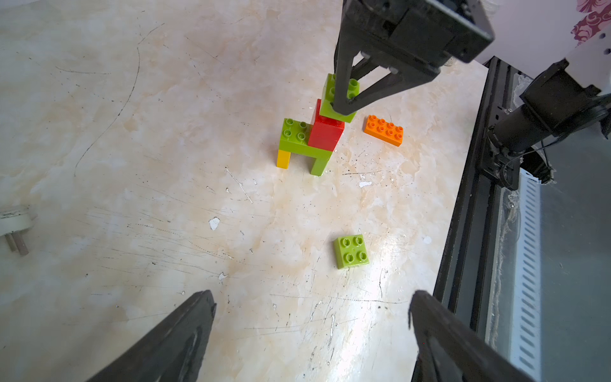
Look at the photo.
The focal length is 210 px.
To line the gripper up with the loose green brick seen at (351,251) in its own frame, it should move 5.0 centimetres to the right and 8.6 centimetres down.
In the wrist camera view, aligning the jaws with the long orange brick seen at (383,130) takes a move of 12.4 centimetres to the right and 0.4 centimetres up.
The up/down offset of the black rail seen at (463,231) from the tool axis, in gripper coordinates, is 11.0 centimetres down.
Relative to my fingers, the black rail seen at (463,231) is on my right.
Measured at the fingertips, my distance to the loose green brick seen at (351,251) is 15.7 centimetres.
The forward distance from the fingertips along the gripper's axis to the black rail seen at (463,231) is 18.2 centimetres.
